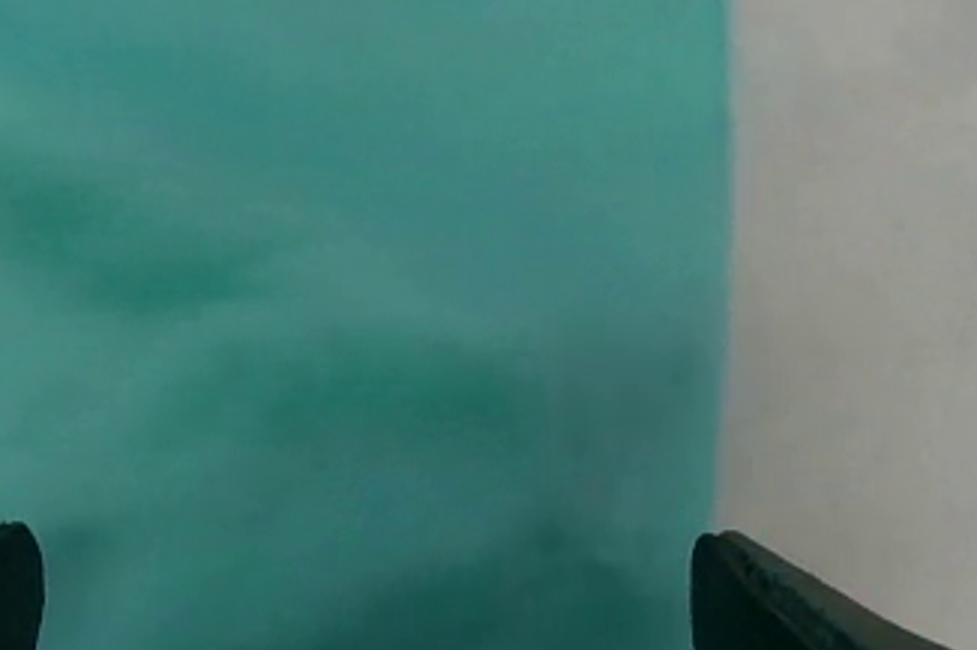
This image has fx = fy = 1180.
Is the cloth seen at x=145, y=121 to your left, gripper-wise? yes
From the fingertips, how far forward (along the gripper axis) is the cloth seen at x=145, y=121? 66 millimeters
